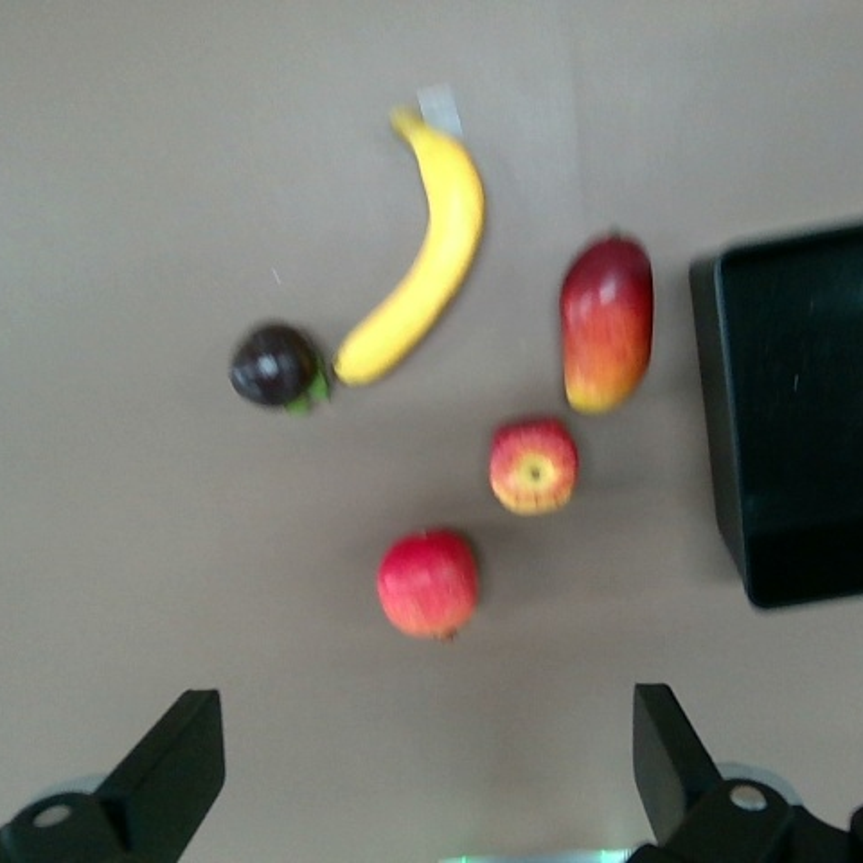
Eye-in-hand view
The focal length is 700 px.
Prompt: If this photo were flipped vertically, which side of the apple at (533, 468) would the banana appear on, left or right?
Response: left

Prompt: If the gripper closed right now aiming at the banana, on which side of the banana, from the camera's view, would the gripper close, right or left?
Response: right

Prompt: Moving your eyes upward from the bottom of the picture, which do you hit first: the apple or the banana?
Response: the apple

